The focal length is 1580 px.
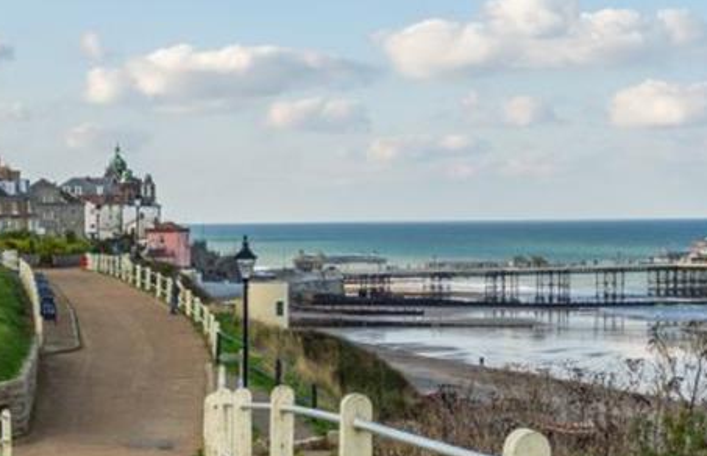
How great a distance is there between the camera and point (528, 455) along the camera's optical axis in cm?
581

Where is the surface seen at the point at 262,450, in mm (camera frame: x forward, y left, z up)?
(23439, 1317, -3265)

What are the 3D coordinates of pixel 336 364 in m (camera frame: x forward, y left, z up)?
(43.86, 0.46, -3.77)

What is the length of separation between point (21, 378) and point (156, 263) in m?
36.2

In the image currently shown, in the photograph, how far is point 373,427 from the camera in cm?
794

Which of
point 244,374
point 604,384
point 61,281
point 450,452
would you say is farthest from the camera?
point 61,281

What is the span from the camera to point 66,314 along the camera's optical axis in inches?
1851

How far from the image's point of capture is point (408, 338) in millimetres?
75647

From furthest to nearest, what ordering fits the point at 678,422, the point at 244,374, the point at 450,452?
1. the point at 244,374
2. the point at 678,422
3. the point at 450,452

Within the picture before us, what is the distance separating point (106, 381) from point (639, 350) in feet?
93.8

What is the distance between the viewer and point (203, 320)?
143ft

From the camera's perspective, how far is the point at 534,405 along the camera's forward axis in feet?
43.4

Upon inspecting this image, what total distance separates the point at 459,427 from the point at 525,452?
7.67m

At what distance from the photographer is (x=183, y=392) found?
3411 centimetres

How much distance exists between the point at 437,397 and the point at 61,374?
18.6 m

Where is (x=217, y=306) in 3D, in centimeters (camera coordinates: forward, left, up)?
(5839, 493, -288)

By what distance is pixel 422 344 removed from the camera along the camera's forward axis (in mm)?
71153

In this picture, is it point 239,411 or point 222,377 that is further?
point 222,377

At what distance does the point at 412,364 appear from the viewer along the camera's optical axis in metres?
58.9

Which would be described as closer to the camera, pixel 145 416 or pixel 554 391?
pixel 554 391

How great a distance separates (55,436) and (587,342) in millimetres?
42201

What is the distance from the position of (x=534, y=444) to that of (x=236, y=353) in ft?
111

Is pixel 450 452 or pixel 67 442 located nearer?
pixel 450 452
